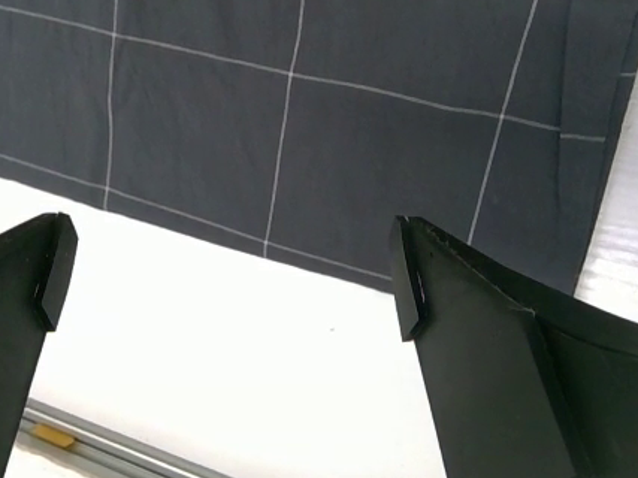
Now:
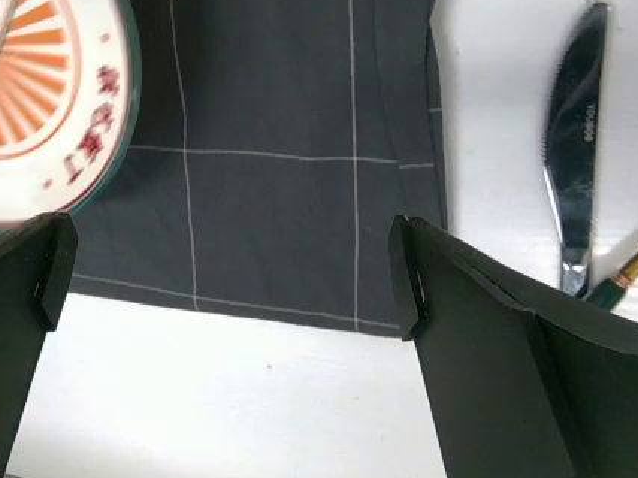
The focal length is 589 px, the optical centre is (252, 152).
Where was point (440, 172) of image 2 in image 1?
[609, 149]
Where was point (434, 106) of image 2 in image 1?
[627, 70]
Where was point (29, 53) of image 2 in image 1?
moved
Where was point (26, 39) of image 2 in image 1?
moved
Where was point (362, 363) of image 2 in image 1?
hidden
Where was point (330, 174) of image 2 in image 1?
[468, 129]
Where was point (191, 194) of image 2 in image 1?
[288, 126]
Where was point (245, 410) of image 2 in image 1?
[294, 370]
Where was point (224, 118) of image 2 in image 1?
[350, 43]
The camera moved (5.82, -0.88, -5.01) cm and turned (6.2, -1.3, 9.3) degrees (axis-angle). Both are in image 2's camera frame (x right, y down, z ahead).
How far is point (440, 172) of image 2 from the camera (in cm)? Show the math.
Same point in image 1: (609, 149)
Lens distortion: small
Without the rotation = (609, 149) rotated by (-6.2, 1.3, -9.3) degrees = (627, 153)
Shift in x = 627 − 440 = 187 px
Pixels from centre = 627 − 252 = 375 px
Depth = (focal length × move right − pixels from centre × move ahead) / shift = (589 × 5.82 − 375 × (-5.01)) / 187 = (3427.98 − (-1878.75)) / 187 = 5306.73 / 187 = 28.4 cm
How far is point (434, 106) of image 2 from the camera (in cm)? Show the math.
Same point in image 1: (627, 70)
Lens distortion: small
Without the rotation = (627, 70) rotated by (-6.2, 1.3, -9.3) degrees = (627, 73)
Shift in x = 627 − 434 = 193 px
Pixels from centre = 627 − 252 = 375 px
Depth = (focal length × move right − pixels from centre × move ahead) / shift = (589 × 5.82 − 375 × (-5.01)) / 193 = (3427.98 − (-1878.75)) / 193 = 5306.73 / 193 = 27.5 cm
